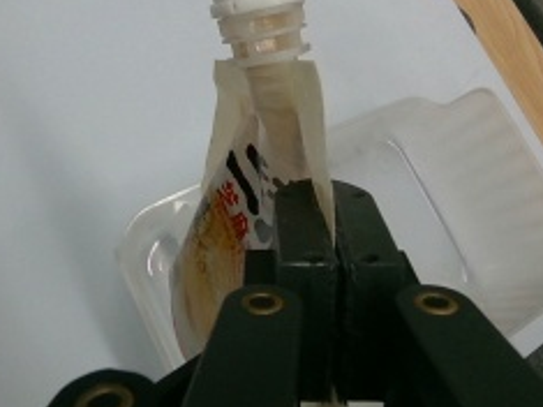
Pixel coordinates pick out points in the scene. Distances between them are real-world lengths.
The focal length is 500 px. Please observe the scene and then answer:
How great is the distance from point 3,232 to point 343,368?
26.5 cm

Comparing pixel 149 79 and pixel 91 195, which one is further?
pixel 149 79

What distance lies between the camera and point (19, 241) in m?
0.290

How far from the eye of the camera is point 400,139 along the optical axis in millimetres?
371

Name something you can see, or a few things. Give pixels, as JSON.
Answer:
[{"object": "spouted pouch", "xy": [248, 190]}]

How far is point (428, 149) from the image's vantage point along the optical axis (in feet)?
1.167

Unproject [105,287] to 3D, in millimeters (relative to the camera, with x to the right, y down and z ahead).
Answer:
(-97, 49, 296)

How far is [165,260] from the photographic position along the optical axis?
30.2 centimetres

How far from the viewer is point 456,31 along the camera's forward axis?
16.62 inches

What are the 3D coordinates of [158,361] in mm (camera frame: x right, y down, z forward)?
(-65, 92, 293)

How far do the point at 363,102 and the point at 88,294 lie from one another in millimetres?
234

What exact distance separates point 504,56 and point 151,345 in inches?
15.52

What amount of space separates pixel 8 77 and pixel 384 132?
9.98 inches

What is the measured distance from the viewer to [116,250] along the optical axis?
303mm

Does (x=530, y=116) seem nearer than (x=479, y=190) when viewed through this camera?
No

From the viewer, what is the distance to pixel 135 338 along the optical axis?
0.294 meters

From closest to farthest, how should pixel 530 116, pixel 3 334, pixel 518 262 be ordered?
pixel 3 334 → pixel 518 262 → pixel 530 116

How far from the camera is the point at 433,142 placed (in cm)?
34.8
